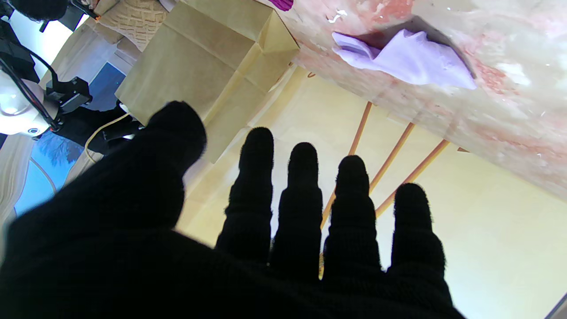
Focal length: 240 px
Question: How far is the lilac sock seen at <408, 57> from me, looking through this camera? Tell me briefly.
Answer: It's 22.1 cm away.

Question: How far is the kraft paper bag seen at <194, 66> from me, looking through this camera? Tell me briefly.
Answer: It's 39.6 cm away.

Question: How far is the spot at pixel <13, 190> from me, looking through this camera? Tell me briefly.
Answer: It's 70.5 cm away.

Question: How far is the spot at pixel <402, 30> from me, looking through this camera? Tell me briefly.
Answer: It's 20.9 cm away.

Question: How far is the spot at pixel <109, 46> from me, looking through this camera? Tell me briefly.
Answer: It's 81.4 cm away.

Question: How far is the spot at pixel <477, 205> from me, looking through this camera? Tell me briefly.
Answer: It's 39.0 cm away.

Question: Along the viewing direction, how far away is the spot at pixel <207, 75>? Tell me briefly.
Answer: It's 38.3 cm away.

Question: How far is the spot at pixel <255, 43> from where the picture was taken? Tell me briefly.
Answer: Its depth is about 36.7 cm.

